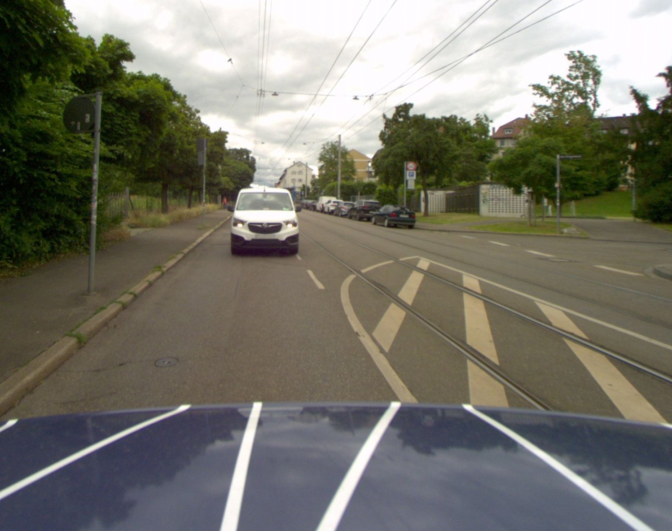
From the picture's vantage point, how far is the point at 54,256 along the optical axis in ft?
24.4

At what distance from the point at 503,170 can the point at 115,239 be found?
67.3ft

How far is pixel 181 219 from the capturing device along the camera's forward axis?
72.7 feet

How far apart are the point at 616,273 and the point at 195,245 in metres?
11.1

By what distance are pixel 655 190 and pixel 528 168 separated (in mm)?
8149

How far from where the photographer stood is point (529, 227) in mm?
24031

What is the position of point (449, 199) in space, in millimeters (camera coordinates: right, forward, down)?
(10589, 42586, -6683)

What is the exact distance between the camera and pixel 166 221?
17.0m

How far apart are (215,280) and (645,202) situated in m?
26.7

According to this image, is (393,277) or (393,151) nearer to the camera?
(393,277)

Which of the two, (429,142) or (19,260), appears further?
(429,142)

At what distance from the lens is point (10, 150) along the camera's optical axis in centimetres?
542

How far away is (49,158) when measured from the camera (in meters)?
5.71

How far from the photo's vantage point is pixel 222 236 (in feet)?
54.6

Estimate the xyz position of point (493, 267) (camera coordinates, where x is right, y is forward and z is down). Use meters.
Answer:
(3.71, 11.26, -0.05)

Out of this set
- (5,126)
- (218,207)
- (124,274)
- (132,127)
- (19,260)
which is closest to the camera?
(5,126)

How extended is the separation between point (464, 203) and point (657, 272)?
94.4 ft

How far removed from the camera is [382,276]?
9.08 metres

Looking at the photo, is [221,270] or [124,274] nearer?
[124,274]

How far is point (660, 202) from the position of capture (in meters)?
25.4

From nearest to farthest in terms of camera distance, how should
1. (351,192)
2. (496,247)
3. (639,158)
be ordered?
(496,247), (639,158), (351,192)

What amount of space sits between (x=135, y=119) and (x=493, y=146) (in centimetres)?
8129

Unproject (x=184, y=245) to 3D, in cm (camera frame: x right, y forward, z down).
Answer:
(-491, 1248, -59)
